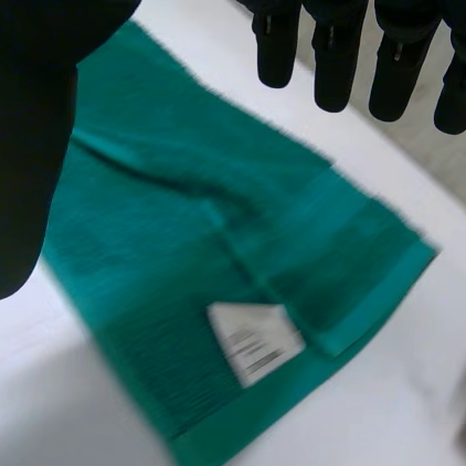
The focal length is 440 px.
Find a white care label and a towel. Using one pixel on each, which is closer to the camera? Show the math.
White care label: at (258, 337), depth ~ 23.7 cm
Towel: at (187, 210), depth ~ 26.6 cm
Comparison: 23.7 < 26.6
Closer to the camera: white care label
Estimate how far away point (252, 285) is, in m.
0.255
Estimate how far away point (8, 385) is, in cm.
16.1
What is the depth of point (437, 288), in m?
0.383
